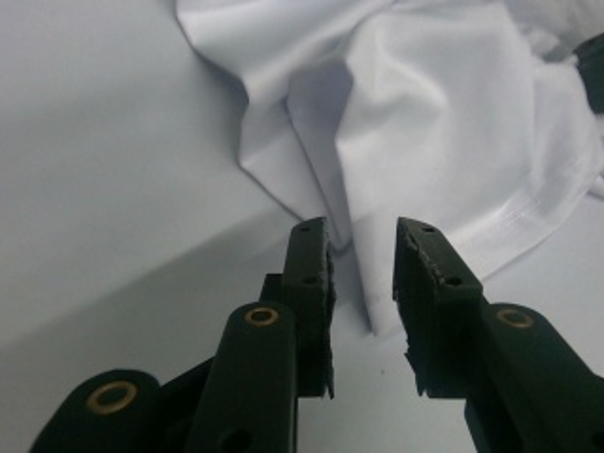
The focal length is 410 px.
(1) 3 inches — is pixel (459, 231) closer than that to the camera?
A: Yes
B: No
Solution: B
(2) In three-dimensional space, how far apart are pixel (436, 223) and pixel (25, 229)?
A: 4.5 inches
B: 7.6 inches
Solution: A
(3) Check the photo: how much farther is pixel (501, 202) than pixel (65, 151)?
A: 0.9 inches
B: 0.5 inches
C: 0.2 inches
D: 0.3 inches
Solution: A
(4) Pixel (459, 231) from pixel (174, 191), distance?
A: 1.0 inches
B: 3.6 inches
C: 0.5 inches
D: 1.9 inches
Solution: B
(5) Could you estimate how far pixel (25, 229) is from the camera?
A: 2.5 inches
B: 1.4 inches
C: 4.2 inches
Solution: C
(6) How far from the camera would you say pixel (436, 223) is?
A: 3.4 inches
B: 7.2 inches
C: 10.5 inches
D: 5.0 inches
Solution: D
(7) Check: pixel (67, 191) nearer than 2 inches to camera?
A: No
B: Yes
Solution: A
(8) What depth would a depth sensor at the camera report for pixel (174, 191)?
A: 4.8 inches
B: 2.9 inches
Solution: A
